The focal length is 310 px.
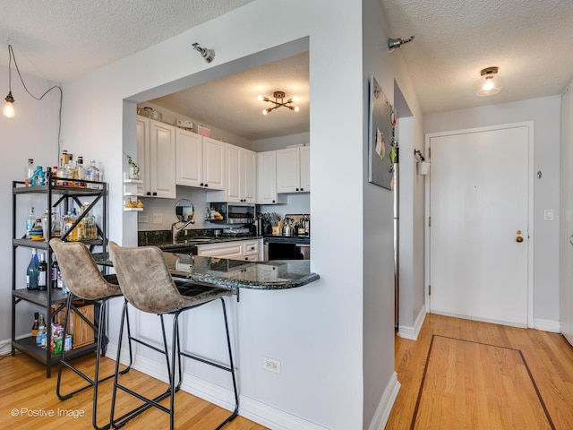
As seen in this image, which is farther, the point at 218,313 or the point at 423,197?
the point at 423,197

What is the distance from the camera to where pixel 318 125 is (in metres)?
1.53

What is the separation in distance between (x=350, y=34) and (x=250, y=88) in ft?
5.34

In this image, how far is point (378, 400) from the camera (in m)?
1.67

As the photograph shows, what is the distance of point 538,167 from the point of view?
10.2 feet

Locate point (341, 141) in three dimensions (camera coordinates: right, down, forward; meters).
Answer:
(0.27, -0.36, 1.48)

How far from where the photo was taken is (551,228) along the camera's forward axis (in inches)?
120

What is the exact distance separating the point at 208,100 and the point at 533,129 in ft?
11.0

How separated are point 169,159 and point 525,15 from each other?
305cm

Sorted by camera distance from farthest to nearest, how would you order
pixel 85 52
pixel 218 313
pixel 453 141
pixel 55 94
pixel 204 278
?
pixel 453 141, pixel 55 94, pixel 85 52, pixel 218 313, pixel 204 278

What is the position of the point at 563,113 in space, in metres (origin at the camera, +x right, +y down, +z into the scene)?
(2.63, -0.97, 2.91)

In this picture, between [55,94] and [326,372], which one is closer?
[326,372]

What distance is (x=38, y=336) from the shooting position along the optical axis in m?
2.42

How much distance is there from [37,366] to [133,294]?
1.67m

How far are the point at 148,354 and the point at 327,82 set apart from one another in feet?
7.15

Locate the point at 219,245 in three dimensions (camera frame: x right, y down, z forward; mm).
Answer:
(-749, 347, 3432)

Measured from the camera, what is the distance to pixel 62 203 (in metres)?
2.75

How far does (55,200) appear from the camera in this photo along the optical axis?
107 inches

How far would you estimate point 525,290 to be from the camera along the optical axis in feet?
10.3

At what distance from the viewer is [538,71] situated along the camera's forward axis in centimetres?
250

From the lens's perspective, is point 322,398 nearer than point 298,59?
Yes

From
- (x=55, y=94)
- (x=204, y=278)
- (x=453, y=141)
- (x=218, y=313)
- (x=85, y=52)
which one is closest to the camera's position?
(x=204, y=278)

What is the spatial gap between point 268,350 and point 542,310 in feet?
9.98
